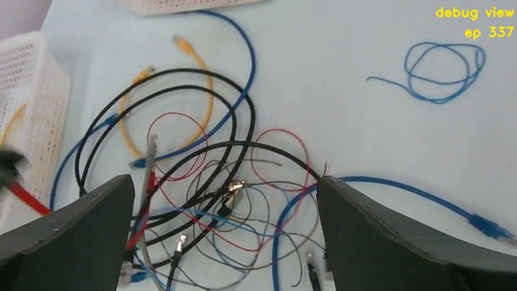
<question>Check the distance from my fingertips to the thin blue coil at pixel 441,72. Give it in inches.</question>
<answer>I estimate 15.7 in.</answer>
